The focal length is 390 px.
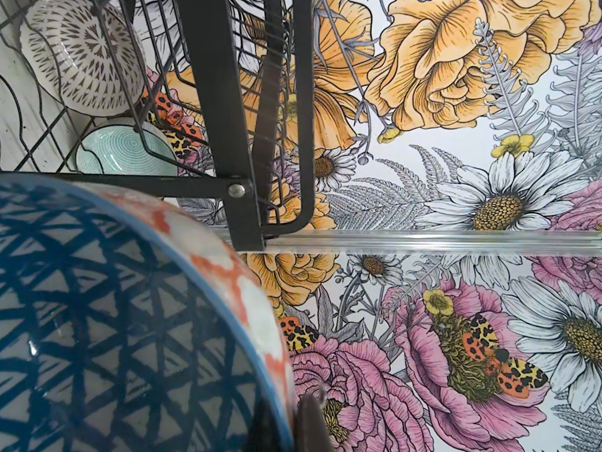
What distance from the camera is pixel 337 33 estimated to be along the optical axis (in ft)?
1.842

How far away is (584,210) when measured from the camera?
86.5cm

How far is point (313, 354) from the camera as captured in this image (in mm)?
800

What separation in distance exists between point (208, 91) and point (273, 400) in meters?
0.114

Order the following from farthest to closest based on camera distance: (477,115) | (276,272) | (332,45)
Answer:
1. (276,272)
2. (477,115)
3. (332,45)

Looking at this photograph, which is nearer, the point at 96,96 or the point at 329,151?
the point at 96,96

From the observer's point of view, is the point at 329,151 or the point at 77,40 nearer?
the point at 77,40

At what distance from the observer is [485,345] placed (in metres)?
0.806

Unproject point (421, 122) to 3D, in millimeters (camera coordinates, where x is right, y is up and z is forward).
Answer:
(211, 174, 686)

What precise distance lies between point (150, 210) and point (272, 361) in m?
0.039

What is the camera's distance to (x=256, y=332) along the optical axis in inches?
3.13

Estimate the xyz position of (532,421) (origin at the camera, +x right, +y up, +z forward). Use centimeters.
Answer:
(41.2, -32.3, 73.2)

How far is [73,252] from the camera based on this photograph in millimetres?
125

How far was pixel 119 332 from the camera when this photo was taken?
138 millimetres

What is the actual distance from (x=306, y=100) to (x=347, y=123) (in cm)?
55.3

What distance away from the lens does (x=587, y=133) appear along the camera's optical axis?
0.707 metres

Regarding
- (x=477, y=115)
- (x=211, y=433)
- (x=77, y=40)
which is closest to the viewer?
(x=211, y=433)

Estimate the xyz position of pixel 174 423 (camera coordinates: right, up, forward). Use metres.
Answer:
(-0.044, -0.063, 0.135)

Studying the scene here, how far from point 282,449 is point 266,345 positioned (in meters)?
0.018

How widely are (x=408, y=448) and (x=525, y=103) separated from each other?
1.932 ft

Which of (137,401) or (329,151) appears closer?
(137,401)

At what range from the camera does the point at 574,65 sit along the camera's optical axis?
60.4 centimetres

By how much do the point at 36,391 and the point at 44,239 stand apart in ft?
0.168
